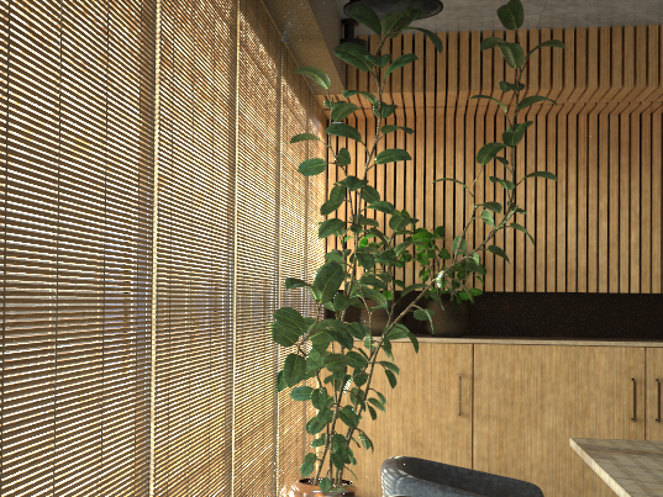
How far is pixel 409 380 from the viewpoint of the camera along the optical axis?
8475mm

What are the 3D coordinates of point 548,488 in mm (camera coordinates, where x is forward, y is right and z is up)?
(8347, 1607, -1796)

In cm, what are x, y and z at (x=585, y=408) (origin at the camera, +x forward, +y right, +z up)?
(836, 187, -119)

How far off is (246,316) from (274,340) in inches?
37.4

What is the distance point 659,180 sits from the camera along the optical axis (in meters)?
8.98

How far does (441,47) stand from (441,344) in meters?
3.37

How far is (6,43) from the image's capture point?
2227 millimetres

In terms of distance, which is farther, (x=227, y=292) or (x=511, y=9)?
(x=511, y=9)

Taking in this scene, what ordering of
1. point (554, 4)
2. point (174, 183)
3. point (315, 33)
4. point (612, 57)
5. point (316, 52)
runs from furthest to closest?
point (612, 57) → point (554, 4) → point (316, 52) → point (315, 33) → point (174, 183)

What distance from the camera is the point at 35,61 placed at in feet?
7.85

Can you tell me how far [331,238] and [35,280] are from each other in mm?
6847

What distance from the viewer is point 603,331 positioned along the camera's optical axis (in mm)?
9164

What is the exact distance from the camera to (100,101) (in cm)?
286

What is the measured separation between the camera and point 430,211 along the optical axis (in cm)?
913

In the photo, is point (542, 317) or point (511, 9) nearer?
point (511, 9)

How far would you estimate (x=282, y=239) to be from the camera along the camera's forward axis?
254 inches

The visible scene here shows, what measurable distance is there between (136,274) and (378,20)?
2.88 meters

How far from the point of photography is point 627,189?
9003mm

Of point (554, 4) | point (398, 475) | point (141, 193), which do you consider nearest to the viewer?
point (141, 193)

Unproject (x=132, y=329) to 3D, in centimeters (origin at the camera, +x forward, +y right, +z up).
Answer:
(318, -58, -24)

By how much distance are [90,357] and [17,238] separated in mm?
592

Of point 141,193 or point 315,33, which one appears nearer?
point 141,193

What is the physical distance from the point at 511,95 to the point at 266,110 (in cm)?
293
